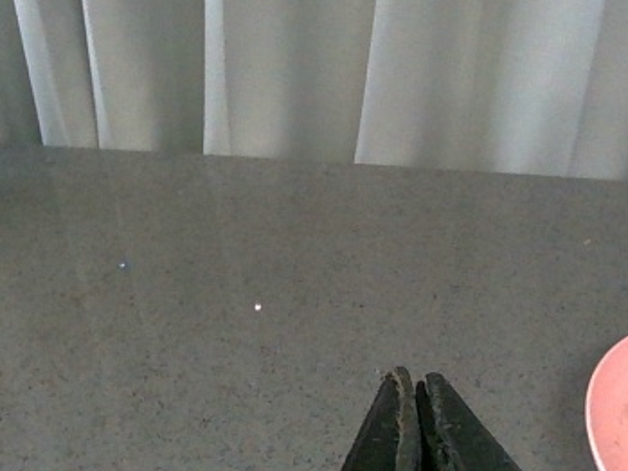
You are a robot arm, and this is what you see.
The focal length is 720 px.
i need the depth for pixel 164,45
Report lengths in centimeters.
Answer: 70.3 centimeters
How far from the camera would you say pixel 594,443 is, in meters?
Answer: 0.365 meters
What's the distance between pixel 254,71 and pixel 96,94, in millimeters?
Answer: 166 millimeters
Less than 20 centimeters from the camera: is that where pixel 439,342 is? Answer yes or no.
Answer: no
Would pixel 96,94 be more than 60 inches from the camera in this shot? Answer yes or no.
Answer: no
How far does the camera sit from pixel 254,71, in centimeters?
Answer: 67.3 centimeters
